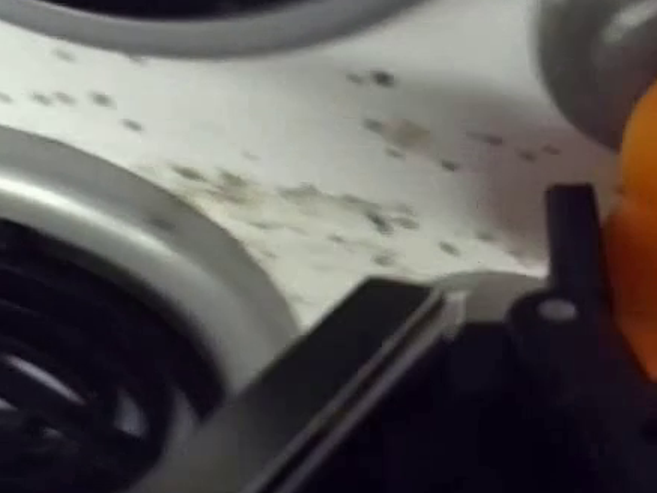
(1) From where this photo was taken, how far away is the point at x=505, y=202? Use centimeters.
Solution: 21.1
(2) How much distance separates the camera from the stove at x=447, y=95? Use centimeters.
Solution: 19.4
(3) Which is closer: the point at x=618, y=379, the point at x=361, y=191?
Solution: point at x=618, y=379
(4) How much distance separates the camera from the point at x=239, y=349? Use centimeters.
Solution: 24.6
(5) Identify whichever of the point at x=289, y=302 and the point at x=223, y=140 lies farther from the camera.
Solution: point at x=289, y=302
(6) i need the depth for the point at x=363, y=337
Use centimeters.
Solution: 12.5
